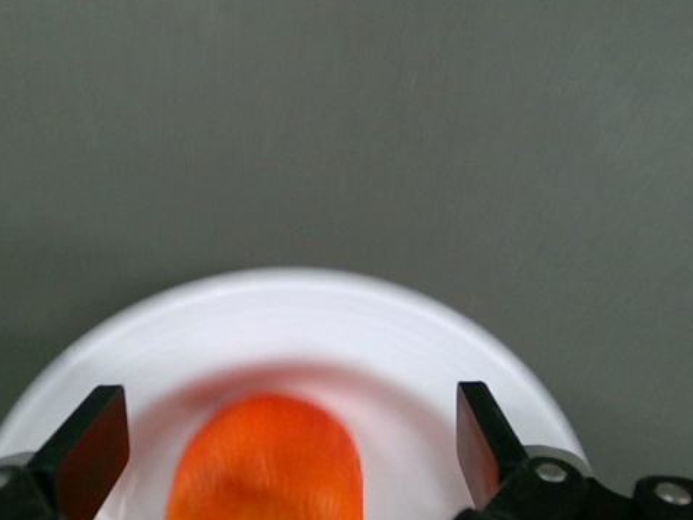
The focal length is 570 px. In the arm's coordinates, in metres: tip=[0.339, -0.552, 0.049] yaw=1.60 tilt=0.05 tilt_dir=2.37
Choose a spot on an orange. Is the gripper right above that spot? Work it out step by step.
Orange: at (269, 476)
Spot straight below the gripper: (297, 382)
Offset right in the picture: about -0.007 m
Offset up in the picture: about -0.016 m
Picture right, in the arm's axes = (cos(yaw), sin(yaw)) = (cos(1.60), sin(1.60)) = (-0.029, 1.000)
Picture up, in the arm's axes = (-sin(yaw), cos(yaw)) = (-1.000, -0.029)
Move = offset right * picture right + offset up * picture up = -0.007 * (-0.029, 1.000) + (-0.016) * (-1.000, -0.029) = (0.016, -0.007) m
New position = tip + move = (0.339, -0.552) + (0.016, -0.007) = (0.355, -0.559) m
Distance to move = sqrt(0.016^2 + (-0.007)^2) = 0.017 m
Lined up (within 0.02 m)? 0.017 < 0.02, so yes
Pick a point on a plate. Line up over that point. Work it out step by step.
Plate: at (349, 342)
Spot straight below the gripper: (297, 382)
Offset right in the picture: about 0.017 m
Offset up in the picture: about 0.014 m
Picture right, in the arm's axes = (cos(yaw), sin(yaw)) = (cos(1.60), sin(1.60)) = (-0.029, 1.000)
Picture up, in the arm's axes = (-sin(yaw), cos(yaw)) = (-1.000, -0.029)
Move = offset right * picture right + offset up * picture up = 0.017 * (-0.029, 1.000) + 0.014 * (-1.000, -0.029) = (-0.014, 0.017) m
New position = tip + move = (0.339, -0.552) + (-0.014, 0.017) = (0.325, -0.535) m
Distance to move = sqrt((-0.014)^2 + 0.017^2) = 0.022 m
Lined up already (within 0.02 m)? 0.022 >= 0.02, so no
